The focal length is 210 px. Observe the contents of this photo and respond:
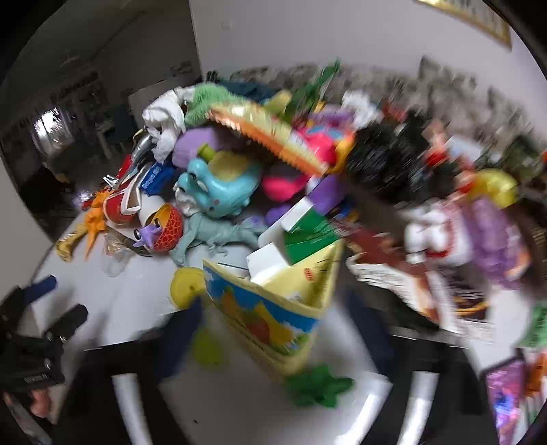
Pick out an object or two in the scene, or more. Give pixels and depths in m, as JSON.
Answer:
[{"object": "green scrap", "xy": [318, 386], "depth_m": 0.100}]

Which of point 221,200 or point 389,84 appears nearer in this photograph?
point 221,200

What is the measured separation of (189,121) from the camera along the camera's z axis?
0.606 ft

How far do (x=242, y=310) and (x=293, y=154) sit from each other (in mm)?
116

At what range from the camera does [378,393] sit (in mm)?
102

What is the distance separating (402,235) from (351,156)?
0.074 meters

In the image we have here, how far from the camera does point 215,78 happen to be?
1.514 meters

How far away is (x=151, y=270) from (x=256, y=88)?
4.782 feet

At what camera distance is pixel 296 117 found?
0.653 feet

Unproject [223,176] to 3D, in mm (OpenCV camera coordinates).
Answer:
(-47, -53, 175)

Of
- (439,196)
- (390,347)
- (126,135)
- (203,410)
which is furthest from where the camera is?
(126,135)

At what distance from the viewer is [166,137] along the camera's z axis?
0.186 meters

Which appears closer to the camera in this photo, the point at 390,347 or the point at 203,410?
the point at 390,347

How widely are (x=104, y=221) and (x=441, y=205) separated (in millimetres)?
425

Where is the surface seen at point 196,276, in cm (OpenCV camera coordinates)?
(-6.5, 3.2, 16.1)

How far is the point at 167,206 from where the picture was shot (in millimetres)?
194

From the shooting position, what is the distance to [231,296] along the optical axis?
0.108m

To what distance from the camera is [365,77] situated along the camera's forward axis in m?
1.079
